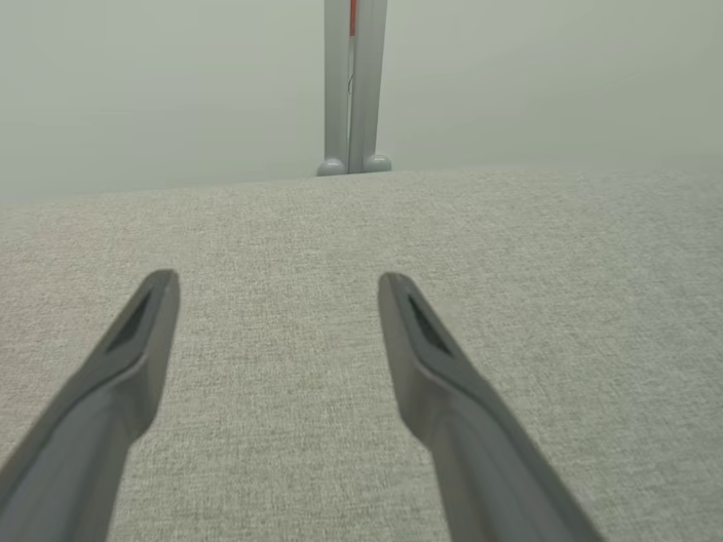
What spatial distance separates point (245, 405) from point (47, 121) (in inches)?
22.19

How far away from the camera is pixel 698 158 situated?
17.36 inches

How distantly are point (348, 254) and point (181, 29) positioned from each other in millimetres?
439

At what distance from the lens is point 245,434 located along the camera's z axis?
18.5 centimetres

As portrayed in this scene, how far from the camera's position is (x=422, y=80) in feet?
2.22

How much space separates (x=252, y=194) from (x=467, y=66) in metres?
0.44

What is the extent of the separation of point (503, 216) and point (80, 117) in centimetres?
52.9

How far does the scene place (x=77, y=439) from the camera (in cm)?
6.0

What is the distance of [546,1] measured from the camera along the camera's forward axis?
65.9 cm

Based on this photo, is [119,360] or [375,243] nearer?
[119,360]

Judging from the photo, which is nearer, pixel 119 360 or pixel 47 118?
pixel 119 360

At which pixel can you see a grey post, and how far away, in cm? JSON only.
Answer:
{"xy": [365, 40], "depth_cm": 62.8}

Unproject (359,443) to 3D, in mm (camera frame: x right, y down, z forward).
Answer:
(-1, 63, 187)

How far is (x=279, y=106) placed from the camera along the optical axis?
64.5 cm

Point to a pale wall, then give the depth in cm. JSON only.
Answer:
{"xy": [18, 40], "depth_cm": 50.9}

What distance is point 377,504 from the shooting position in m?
0.17

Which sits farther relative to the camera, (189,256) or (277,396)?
(189,256)

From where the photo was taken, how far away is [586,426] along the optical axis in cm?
20.1

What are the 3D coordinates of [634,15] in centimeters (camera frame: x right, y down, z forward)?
(34.6, -32.9, 70.2)
